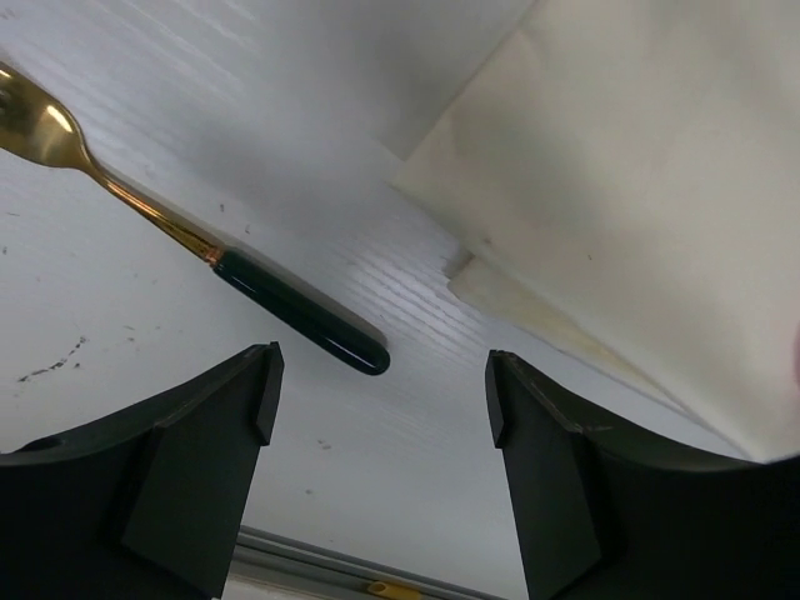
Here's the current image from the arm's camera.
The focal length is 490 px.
- the spoon at 40,131 horizontal side vs hand: left
- the spoon at 40,131 depth along approach from fingertips: 5.4 centimetres
